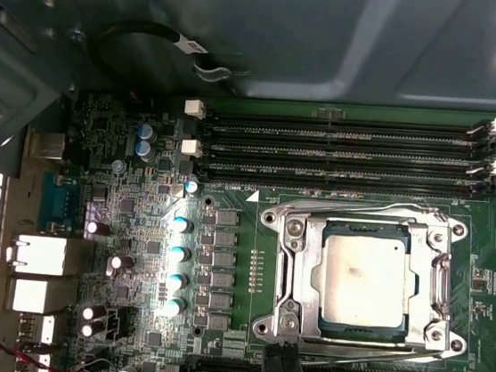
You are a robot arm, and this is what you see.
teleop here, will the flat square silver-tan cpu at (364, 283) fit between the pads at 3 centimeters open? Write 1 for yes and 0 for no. 0
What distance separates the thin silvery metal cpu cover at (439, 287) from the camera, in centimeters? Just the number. 16.7
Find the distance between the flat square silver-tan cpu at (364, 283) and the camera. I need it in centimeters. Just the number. 16.8
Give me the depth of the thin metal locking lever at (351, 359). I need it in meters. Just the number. 0.171
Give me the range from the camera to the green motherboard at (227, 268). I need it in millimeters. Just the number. 178
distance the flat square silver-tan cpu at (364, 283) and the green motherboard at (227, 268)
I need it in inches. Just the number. 2.6
